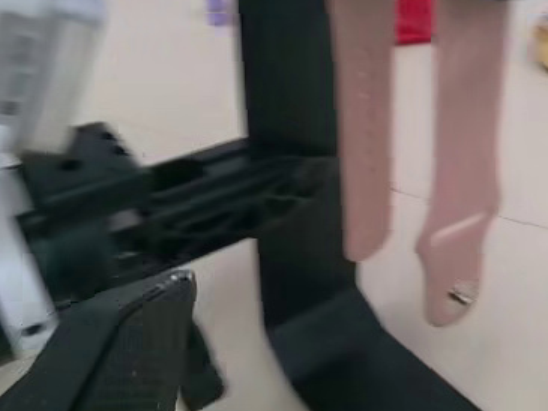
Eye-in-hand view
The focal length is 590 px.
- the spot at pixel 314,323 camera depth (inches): 9.8
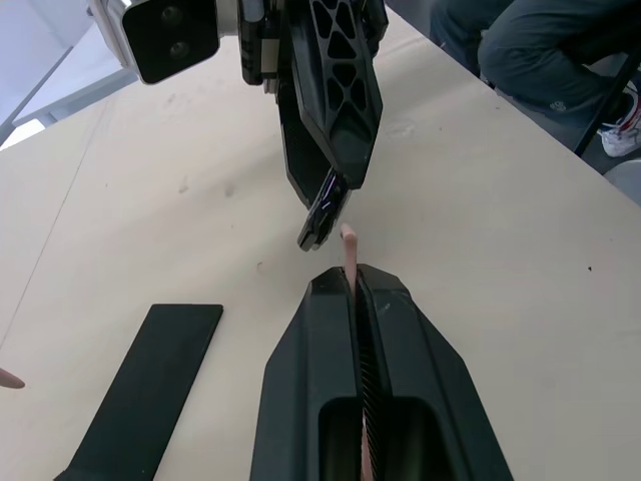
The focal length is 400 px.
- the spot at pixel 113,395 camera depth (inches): 8.5
